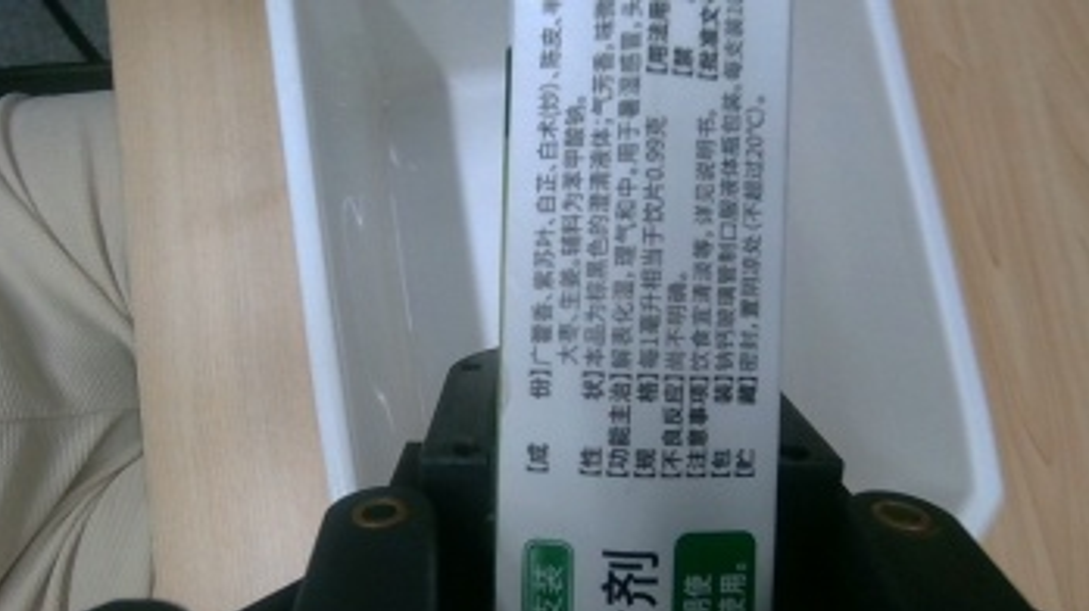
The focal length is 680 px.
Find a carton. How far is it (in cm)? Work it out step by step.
Position in the image: (644, 313)
Edges: (499, 371), (777, 376)
Size in the image = sqrt((777 - 499)^2 + (376 - 371)^2) = 278 px
Actual size ≈ 2.9 cm
Depth = focal length * actual size / size in the image = 680 * 2.9 / 278 = 7.1 cm
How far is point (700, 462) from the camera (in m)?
0.071
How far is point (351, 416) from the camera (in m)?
0.182
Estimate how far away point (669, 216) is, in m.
0.071
